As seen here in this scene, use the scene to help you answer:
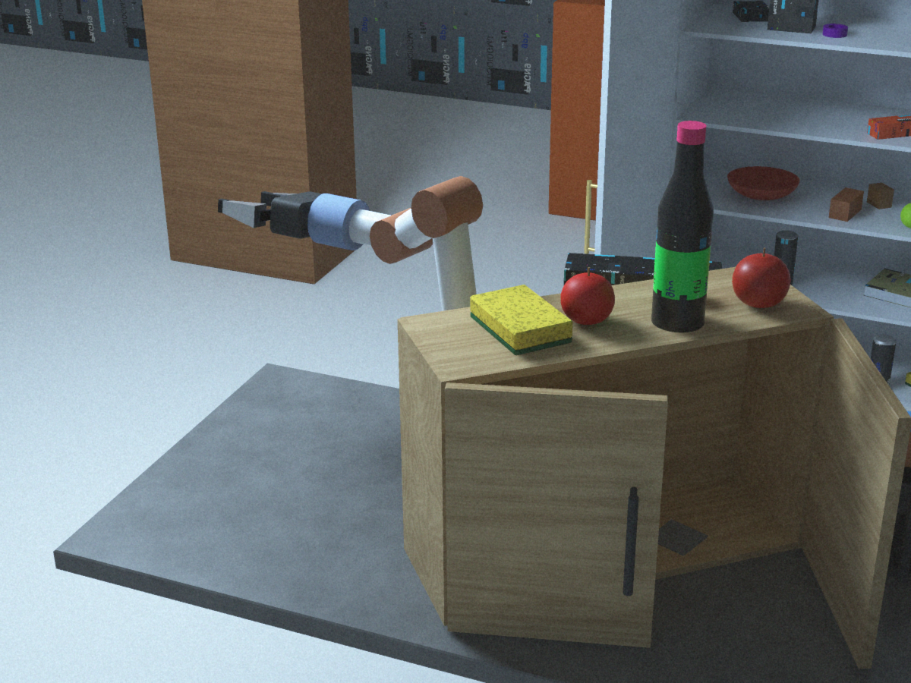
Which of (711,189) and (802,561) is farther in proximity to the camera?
(711,189)

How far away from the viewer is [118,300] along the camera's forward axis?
386.9 cm

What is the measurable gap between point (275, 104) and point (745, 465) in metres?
2.283

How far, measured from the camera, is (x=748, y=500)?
5.843ft

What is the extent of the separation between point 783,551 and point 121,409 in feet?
6.629

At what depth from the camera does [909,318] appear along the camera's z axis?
322.1cm

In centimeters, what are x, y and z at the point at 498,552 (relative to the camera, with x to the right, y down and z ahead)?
(4.7, 23.1, 149.9)

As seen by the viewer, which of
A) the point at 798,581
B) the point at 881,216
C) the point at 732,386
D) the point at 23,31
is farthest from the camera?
the point at 23,31

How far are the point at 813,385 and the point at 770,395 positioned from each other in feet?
0.347

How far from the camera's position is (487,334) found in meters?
1.528

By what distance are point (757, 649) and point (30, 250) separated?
125.66 inches

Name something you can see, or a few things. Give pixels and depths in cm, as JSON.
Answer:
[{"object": "tile", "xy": [679, 537], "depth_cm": 170.4}]

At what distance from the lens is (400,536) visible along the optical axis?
5.677 feet

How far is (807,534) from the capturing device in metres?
1.673

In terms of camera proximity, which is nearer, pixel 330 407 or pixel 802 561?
pixel 802 561

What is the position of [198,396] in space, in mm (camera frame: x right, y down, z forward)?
(-632, 135, 3362)

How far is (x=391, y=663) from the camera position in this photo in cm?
246.7

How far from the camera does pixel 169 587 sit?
65.24 inches
